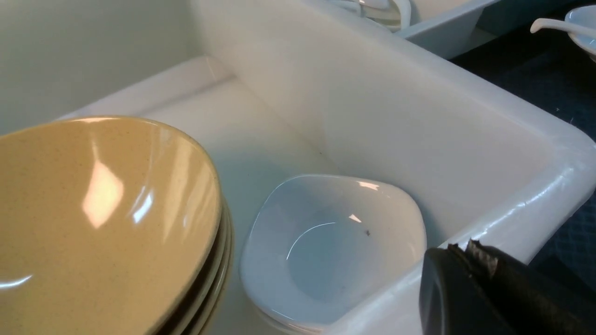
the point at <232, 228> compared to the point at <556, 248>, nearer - The point at <232, 228>
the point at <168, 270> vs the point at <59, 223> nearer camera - The point at <168, 270>
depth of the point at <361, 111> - 341 mm
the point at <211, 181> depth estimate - 260 mm
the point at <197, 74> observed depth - 562 mm
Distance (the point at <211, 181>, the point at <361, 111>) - 143 mm
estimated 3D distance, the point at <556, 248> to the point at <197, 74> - 451 mm
